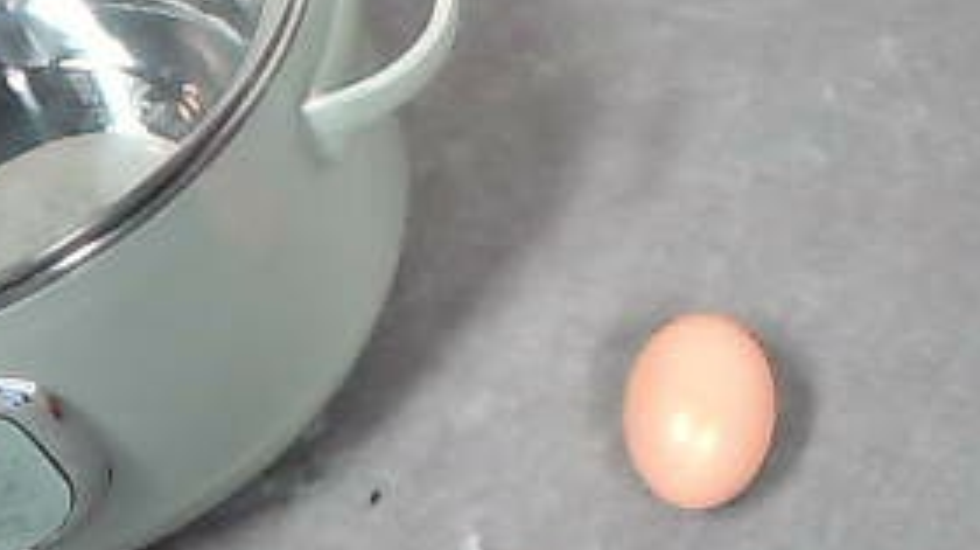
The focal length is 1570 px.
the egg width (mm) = 41
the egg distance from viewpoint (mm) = 430
